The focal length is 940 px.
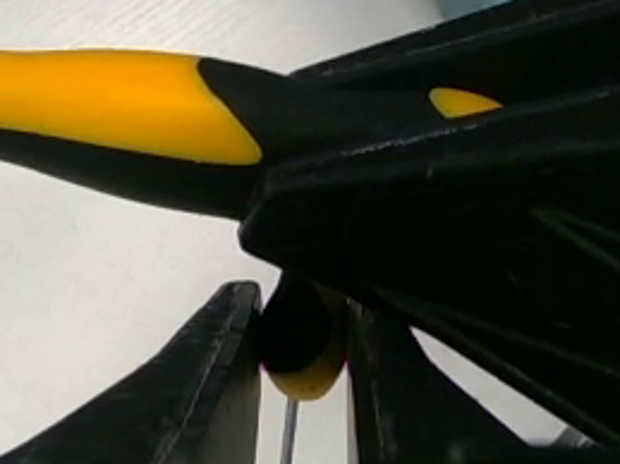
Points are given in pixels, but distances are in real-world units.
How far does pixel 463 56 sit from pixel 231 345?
0.047m

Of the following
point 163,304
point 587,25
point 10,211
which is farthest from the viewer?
point 163,304

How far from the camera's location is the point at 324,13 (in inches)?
19.58

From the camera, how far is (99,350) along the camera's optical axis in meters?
0.443

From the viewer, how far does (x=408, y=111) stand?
0.116m

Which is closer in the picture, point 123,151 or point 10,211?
point 123,151

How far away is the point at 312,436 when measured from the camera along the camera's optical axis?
491 mm

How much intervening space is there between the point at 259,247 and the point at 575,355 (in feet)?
0.135

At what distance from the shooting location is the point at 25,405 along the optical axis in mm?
428

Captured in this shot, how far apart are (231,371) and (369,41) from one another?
1.372 ft

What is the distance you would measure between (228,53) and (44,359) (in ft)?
0.570

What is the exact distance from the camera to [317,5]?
19.52 inches

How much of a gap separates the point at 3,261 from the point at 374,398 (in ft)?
1.174

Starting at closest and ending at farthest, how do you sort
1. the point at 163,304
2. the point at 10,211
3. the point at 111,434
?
the point at 111,434 → the point at 10,211 → the point at 163,304

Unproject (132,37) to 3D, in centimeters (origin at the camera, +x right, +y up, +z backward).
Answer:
(-8.5, 9.5, -45.2)

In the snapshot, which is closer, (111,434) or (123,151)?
(111,434)

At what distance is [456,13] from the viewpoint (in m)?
0.501

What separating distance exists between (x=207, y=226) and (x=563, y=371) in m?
0.361

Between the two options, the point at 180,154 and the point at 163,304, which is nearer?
the point at 180,154

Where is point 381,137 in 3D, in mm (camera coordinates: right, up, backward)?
(9, 11, -112)

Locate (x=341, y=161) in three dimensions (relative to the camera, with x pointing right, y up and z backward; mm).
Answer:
(4, 8, -110)

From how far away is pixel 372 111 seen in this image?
115 millimetres

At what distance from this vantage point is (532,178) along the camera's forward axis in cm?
10.0
